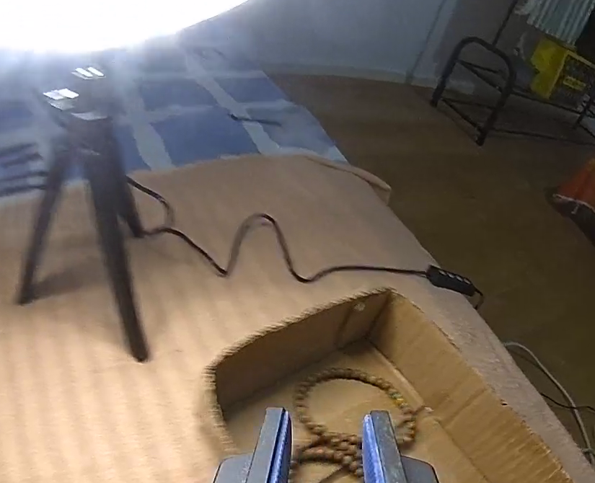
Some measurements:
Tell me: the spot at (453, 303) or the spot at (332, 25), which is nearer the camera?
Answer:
The spot at (453, 303), by the look of it.
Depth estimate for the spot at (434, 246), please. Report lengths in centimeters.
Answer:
The camera is 107.9cm from the spot at (434, 246).
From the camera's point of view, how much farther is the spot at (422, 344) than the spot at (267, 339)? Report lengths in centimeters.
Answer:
The spot at (422, 344) sits 4.5cm further back.
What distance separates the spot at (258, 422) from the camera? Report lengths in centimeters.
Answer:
Its depth is about 28.2cm.
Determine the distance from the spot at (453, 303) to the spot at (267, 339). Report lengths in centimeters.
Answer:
About 24.9cm.
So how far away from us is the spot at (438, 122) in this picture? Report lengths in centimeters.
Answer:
Depth: 173.6cm.
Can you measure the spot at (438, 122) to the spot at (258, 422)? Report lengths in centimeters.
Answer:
It's about 169.1cm.
